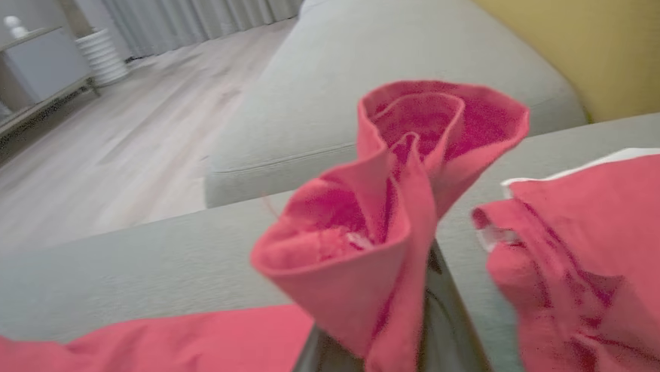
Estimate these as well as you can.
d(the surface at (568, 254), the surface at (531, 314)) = 3 cm
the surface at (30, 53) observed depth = 236 cm
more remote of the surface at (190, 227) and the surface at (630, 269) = the surface at (190, 227)
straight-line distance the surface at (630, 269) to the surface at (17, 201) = 204 cm
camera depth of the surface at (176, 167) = 145 cm
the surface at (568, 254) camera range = 15 cm
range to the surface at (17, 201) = 165 cm
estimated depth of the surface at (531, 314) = 16 cm
